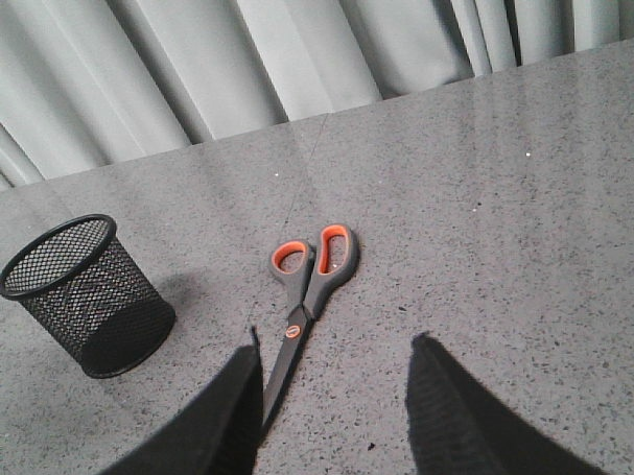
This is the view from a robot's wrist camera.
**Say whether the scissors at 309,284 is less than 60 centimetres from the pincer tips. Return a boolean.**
true

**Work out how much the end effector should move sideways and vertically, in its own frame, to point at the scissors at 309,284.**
1.9 centimetres left, 9.8 centimetres down

